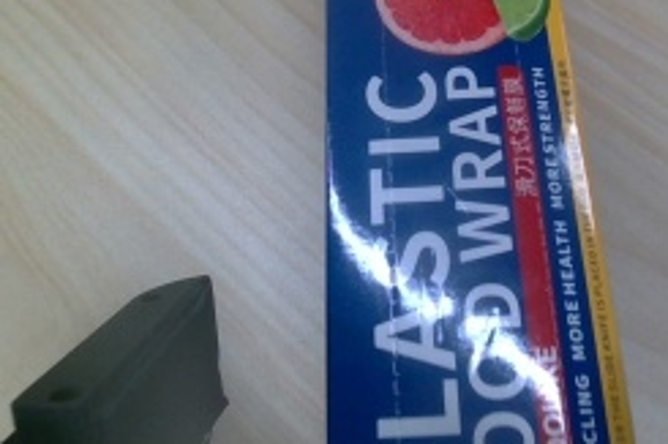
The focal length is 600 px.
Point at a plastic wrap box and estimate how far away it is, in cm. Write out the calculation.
Location: (467, 284)
Endpoints: (327, 271), (606, 268)
Size in pixels = √((606 - 327)² + (271 - 268)²) = 279 px
Real size ≈ 5.4 cm
Distance from the camera = focal length × real size / size in pixels = 600 × 5.4 / 279 = 11.6 cm
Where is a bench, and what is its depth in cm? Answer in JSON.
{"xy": [31, 148], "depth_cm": 17.2}
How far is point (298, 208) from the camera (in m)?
0.166
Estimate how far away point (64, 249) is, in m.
0.162
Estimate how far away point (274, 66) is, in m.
0.181
